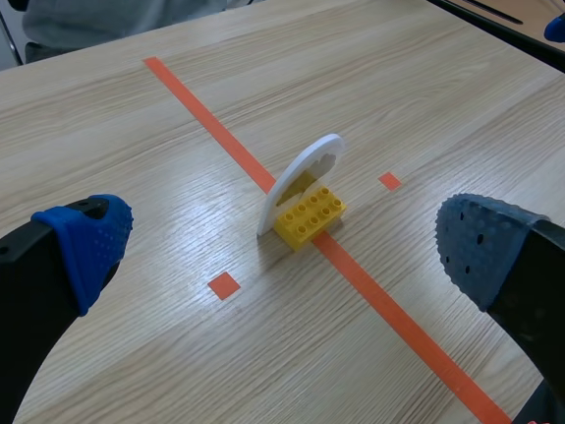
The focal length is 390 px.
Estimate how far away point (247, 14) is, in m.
0.591
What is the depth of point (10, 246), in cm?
7.6
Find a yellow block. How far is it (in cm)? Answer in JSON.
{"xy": [312, 214], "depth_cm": 34.7}
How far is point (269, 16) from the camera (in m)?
0.593
